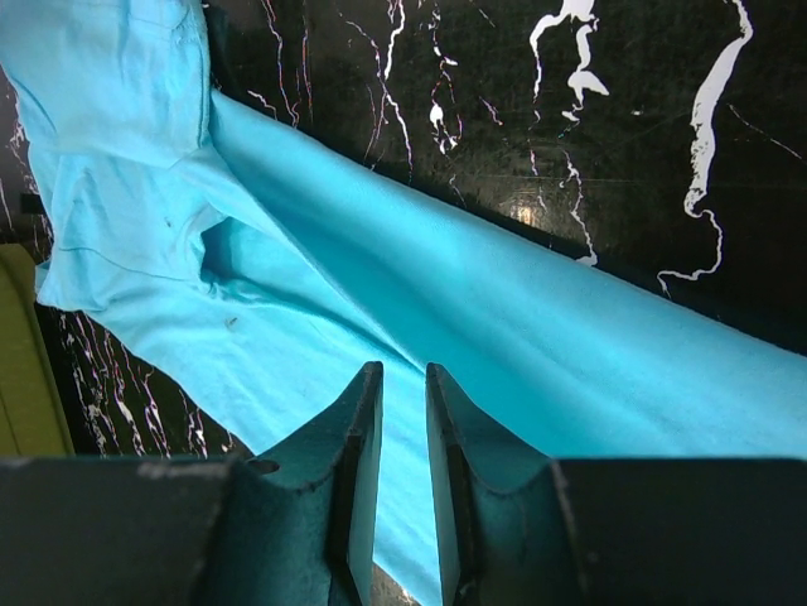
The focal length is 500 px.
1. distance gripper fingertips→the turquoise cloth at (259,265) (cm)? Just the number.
15.7
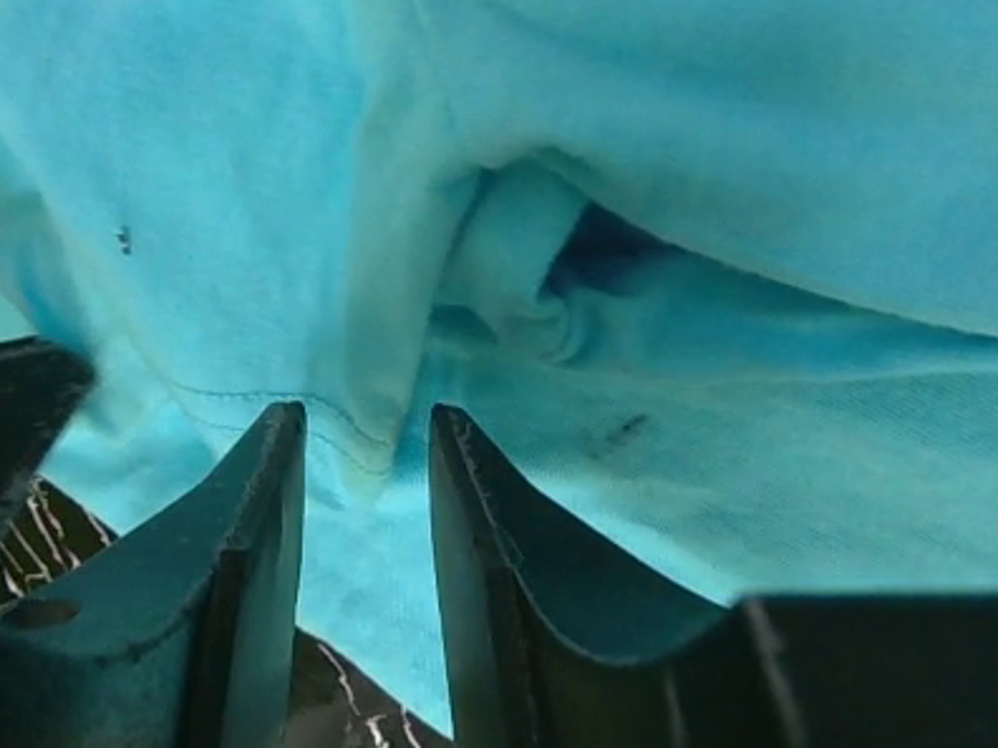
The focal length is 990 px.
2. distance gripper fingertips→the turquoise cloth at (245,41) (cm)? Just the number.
5.9
